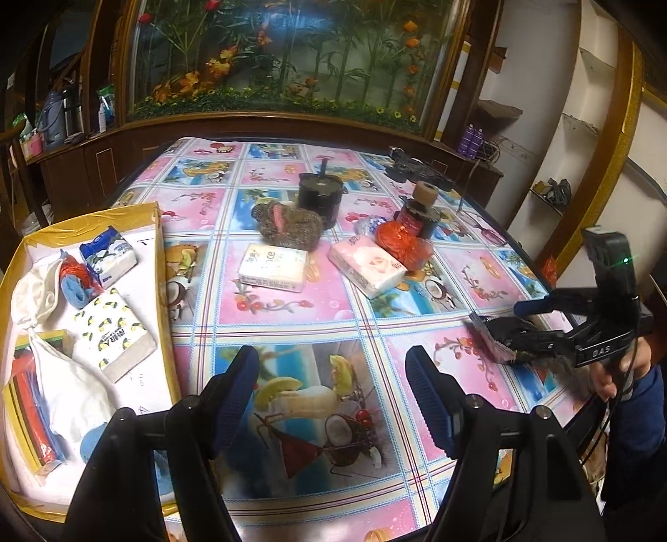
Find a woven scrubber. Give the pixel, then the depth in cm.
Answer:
(289, 225), 27.8 cm

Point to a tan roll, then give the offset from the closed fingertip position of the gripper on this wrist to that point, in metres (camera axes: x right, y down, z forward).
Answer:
[425,194], offset (0.120, -0.147, 0.175)

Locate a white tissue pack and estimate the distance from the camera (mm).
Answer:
[271,273], 246 mm

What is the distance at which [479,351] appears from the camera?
0.804 feet

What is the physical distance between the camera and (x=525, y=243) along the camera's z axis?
3.916 ft

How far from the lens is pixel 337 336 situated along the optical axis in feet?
0.75

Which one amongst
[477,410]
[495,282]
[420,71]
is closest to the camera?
[477,410]

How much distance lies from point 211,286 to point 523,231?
5.218ft

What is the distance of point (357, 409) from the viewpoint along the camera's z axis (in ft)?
0.60

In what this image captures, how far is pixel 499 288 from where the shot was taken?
1.120ft

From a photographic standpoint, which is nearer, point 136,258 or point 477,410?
point 477,410

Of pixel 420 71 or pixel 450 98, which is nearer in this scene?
pixel 420 71

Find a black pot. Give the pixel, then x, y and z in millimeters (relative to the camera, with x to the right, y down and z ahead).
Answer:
(321,196), at (-14, -105, 306)

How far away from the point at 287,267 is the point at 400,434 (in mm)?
186

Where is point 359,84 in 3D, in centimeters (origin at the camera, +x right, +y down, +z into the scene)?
(15.1, -111.0, 113.0)

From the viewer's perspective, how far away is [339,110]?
119.4 cm

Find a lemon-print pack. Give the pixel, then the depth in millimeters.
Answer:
(114, 333), 144 millimeters

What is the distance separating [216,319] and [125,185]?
0.38 m

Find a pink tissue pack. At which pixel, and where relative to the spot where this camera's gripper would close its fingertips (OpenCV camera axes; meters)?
(367, 267), offset (0.037, -0.050, 0.140)

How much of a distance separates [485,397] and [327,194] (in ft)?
0.96

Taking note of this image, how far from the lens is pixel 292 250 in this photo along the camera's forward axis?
10.71 inches

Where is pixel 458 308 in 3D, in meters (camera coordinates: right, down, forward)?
(0.156, 0.034, 0.290)

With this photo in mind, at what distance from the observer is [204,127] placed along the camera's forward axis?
3.345ft
